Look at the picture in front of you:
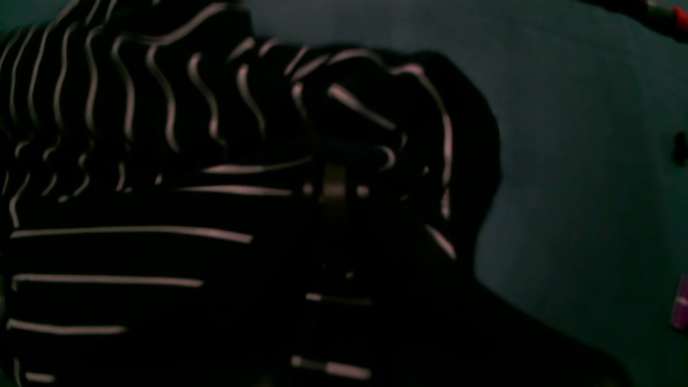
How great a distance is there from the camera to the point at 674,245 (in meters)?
0.138

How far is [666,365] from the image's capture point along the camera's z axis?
127 mm

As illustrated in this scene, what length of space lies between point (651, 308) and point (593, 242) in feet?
0.119

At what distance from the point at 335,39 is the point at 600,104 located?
0.156m

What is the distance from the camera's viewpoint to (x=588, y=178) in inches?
5.90

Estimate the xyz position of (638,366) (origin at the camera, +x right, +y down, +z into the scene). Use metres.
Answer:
(0.132, 0.077, 0.129)

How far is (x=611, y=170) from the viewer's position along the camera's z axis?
0.490 feet

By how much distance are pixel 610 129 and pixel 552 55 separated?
5.2cm

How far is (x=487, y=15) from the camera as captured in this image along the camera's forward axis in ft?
0.584

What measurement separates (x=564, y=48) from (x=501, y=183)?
0.090 m

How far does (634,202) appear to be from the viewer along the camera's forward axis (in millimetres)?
144

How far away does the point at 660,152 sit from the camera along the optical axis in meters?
0.148

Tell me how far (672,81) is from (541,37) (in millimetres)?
71

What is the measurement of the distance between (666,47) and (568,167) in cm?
9.3

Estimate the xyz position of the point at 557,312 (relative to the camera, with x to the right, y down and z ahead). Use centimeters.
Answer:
(10.1, 5.6, 13.8)

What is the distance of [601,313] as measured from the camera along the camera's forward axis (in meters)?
0.135

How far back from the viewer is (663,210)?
0.142 meters

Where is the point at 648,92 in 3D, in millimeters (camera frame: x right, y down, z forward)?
(164, -55, 156)
